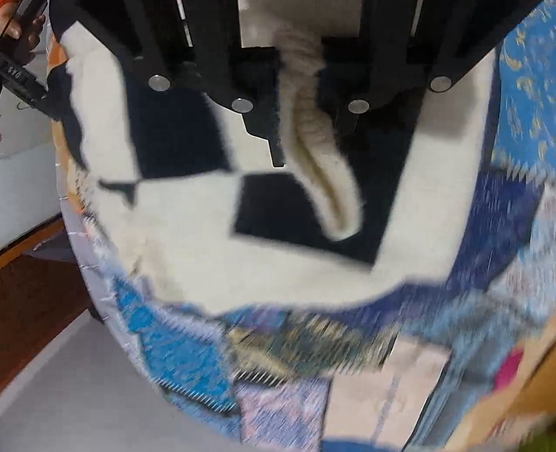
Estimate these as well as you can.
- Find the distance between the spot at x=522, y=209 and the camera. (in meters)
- 0.158 m
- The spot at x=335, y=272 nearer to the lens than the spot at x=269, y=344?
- yes
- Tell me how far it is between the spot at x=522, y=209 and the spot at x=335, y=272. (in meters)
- 0.176 m
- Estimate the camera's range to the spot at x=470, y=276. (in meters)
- 0.192 m
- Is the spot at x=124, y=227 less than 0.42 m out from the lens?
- yes
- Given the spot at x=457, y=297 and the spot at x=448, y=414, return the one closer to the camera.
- the spot at x=457, y=297
